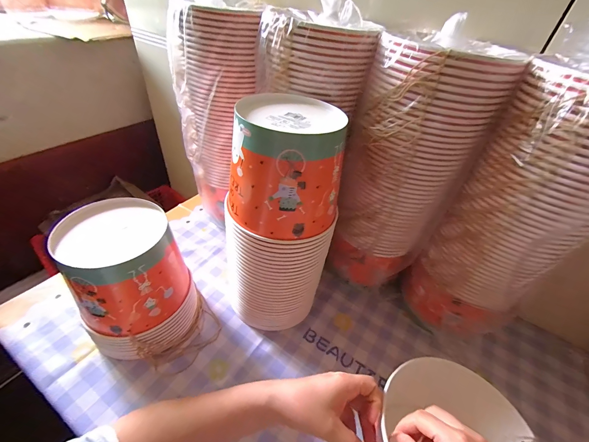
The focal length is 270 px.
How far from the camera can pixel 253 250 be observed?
1.194 feet

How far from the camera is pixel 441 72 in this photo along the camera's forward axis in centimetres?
29.0

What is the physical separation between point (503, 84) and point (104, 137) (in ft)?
3.46

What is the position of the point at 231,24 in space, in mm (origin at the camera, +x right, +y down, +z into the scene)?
(-95, -296, 407)

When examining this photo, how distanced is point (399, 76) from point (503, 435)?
422 mm

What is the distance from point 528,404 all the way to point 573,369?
0.466ft

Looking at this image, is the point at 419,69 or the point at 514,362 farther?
the point at 514,362

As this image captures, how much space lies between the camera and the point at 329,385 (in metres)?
0.28

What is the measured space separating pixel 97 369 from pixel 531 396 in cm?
70.3

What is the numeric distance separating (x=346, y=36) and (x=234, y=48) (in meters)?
0.19

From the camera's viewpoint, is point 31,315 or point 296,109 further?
point 31,315

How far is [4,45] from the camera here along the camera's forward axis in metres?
0.59

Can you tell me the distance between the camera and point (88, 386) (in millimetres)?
387

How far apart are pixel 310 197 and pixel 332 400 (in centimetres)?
21.4

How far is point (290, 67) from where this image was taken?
0.37 meters

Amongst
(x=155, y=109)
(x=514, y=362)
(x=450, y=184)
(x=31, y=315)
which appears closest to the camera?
(x=450, y=184)

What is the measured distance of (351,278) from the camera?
0.54 meters

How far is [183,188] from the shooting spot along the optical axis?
3.926 feet

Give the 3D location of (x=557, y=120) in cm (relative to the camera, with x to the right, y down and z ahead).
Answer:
(25.1, -9.6, 25.9)

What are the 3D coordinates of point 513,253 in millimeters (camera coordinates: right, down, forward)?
(274, 41, 338)

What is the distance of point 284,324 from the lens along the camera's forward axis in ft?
1.58

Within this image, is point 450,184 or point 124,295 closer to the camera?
point 124,295

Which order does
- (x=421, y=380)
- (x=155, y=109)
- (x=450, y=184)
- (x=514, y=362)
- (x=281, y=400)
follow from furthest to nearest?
(x=155, y=109) > (x=514, y=362) > (x=450, y=184) > (x=421, y=380) > (x=281, y=400)
